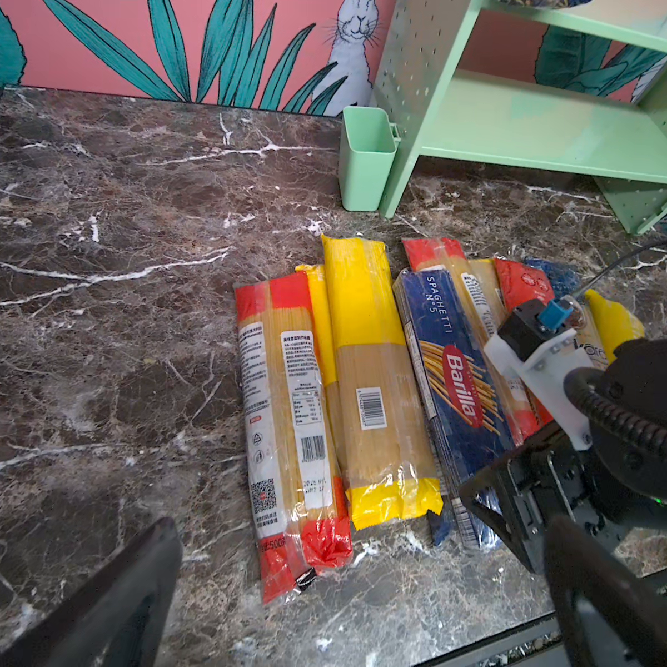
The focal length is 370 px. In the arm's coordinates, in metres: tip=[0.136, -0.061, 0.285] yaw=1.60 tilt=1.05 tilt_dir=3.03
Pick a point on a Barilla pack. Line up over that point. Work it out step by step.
Barilla pack: pixel (467, 424)
Spot straight below the gripper: (278, 564)
Error right in the image ≈ 0.162 m
Error up in the image ≈ 0.104 m
Image right, in the arm's axes = (cos(yaw), sin(yaw)) = (cos(1.60), sin(1.60)) = (-0.029, 1.000)
Image up, in the arm's axes = (-sin(yaw), cos(yaw)) = (-1.000, -0.029)
Move = error right * image right + error up * image up = 0.162 * (-0.029, 1.000) + 0.104 * (-1.000, -0.029) = (-0.109, 0.159) m
Target = tip + move = (0.136, -0.061) + (-0.109, 0.159) = (0.027, 0.098) m
Length of the move = sqrt((-0.109)^2 + 0.159^2) = 0.193 m
Lined up before the move (within 0.02 m)? 0.193 >= 0.02, so no
